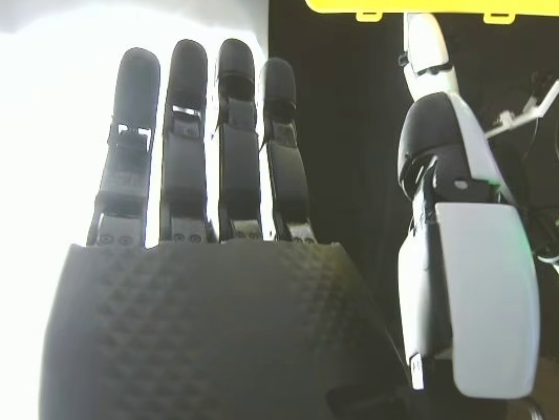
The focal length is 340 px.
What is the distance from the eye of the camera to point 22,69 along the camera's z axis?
12.49 inches

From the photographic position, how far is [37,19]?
1.060ft

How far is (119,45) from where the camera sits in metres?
0.38

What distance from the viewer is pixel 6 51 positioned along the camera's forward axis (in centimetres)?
30.9

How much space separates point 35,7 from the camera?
321 millimetres

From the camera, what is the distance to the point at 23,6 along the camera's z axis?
31.4 cm
